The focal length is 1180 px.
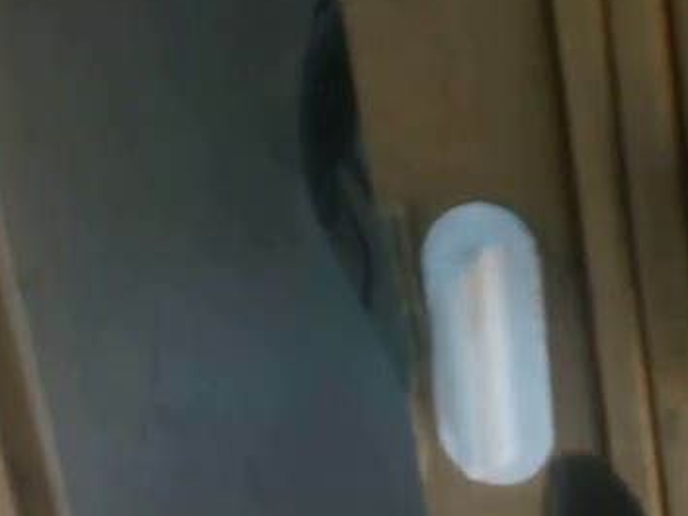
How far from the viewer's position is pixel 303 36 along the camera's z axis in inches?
6.65

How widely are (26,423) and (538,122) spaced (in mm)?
108

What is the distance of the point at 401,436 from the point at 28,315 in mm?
70

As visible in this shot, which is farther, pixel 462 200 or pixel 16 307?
pixel 16 307

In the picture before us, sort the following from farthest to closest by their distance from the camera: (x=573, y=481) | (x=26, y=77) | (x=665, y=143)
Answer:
1. (x=26, y=77)
2. (x=665, y=143)
3. (x=573, y=481)

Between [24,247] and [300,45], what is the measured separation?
6.2cm

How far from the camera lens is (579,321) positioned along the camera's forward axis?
6.05 inches

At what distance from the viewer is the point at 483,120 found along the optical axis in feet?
0.506

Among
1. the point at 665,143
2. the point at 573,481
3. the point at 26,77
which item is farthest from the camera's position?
the point at 26,77

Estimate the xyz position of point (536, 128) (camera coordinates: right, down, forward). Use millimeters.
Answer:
(24, -17, 151)

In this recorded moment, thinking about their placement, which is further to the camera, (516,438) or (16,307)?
(16,307)

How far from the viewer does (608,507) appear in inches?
3.88

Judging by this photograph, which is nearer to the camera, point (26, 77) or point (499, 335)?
point (499, 335)

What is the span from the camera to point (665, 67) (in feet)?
0.469

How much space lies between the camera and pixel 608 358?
6.01 inches

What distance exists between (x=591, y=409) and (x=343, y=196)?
0.149ft

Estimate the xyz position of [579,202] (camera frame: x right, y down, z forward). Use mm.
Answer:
(30, -7, 151)

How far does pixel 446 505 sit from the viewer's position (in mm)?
168

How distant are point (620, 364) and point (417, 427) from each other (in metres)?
0.032

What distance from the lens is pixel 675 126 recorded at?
144 mm

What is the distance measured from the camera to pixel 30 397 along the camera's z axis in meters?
0.205

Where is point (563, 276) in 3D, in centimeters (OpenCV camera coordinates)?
(2.9, 0.2, 15.3)

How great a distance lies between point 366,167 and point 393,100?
1.0 centimetres
